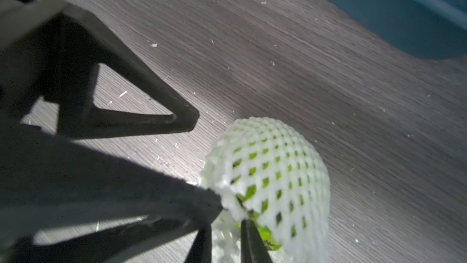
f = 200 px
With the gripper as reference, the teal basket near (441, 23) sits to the right.
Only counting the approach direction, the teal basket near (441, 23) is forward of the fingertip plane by 4.8 centimeters.
